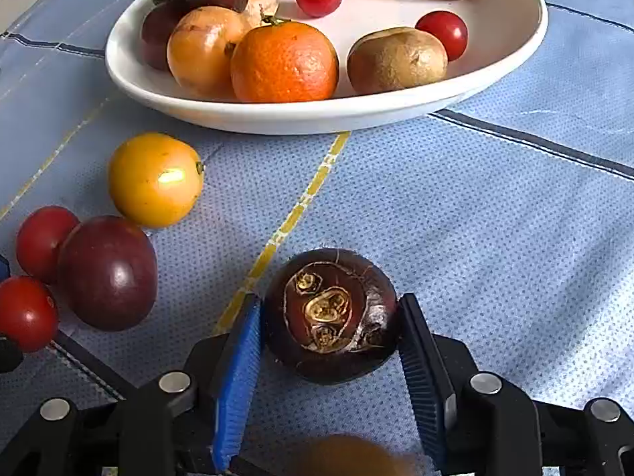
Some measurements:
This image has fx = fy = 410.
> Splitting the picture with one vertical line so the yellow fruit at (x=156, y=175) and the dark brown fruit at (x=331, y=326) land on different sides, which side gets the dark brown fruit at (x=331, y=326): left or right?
right
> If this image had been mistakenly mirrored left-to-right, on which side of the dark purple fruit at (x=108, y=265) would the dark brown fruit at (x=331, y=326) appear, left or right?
left
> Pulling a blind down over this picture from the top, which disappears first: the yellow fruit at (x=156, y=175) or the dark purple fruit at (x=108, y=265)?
the yellow fruit
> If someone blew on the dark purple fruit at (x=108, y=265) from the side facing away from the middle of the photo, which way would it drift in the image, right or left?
right
